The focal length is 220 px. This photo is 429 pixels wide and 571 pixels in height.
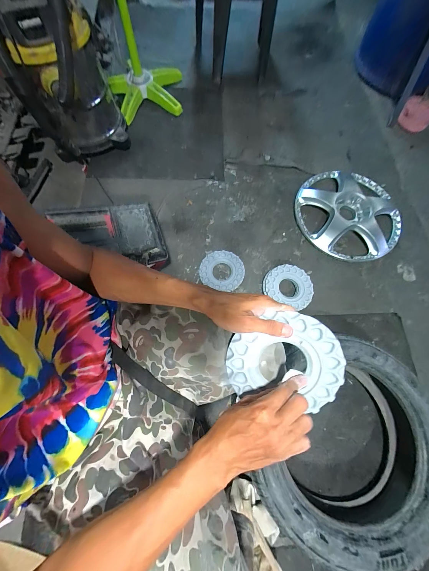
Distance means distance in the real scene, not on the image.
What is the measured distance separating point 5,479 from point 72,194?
1.125 metres

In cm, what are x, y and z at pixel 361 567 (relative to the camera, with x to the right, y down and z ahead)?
(30.8, 59.4, 46.4)

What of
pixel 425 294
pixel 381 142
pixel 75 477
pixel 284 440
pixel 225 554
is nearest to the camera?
pixel 284 440

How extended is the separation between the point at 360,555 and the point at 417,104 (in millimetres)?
1720

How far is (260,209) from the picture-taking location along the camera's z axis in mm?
942

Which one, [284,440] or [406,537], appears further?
[406,537]

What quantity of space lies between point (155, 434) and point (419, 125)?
1.645 meters

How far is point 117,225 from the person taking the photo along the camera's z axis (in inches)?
25.11

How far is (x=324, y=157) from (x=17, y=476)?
1.529 metres

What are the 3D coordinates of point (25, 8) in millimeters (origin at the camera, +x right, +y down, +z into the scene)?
(-528, -776, 618)

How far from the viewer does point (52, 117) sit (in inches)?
33.69

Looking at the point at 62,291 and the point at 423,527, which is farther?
the point at 423,527

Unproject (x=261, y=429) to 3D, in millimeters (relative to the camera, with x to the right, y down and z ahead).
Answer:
(57, 174, 266)

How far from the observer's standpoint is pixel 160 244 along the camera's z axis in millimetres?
648

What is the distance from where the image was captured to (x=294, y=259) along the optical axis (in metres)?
0.882

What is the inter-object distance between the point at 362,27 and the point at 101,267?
6.077ft

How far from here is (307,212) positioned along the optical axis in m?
0.930

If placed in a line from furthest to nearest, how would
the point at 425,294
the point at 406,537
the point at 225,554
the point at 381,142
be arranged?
the point at 381,142 → the point at 425,294 → the point at 406,537 → the point at 225,554

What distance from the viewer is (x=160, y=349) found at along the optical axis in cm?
36.4

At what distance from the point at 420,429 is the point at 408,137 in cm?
131.7

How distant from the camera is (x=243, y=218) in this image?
924 mm

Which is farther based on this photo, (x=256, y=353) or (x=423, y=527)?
(x=423, y=527)

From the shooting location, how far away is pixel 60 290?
0.905ft
